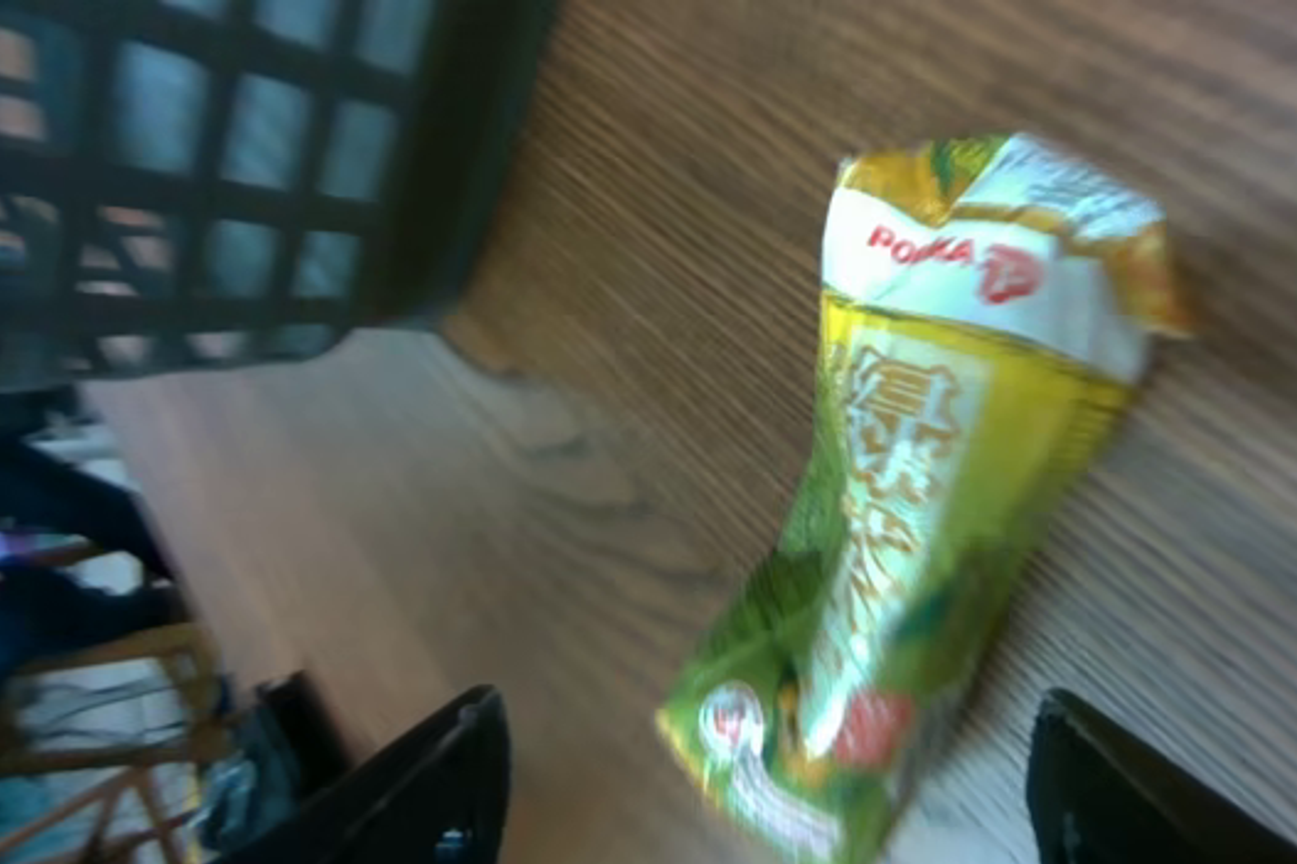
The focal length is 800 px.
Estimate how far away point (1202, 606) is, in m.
0.148
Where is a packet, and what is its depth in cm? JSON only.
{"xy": [1000, 299], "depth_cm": 13.0}
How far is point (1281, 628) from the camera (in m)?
0.141
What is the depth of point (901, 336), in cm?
13.6
